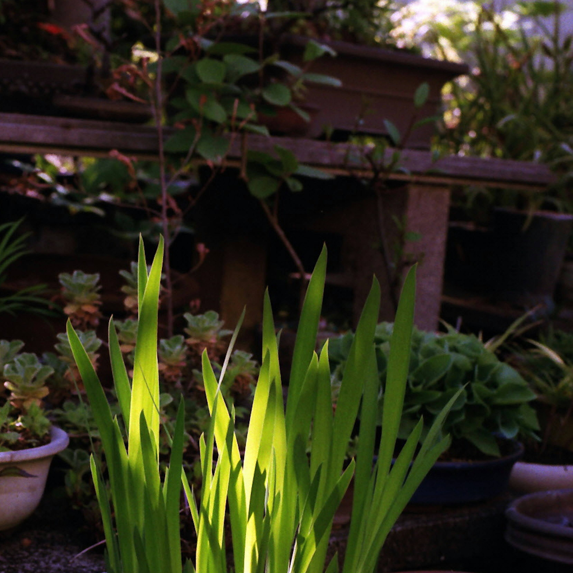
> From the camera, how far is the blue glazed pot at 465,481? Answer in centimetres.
181 cm
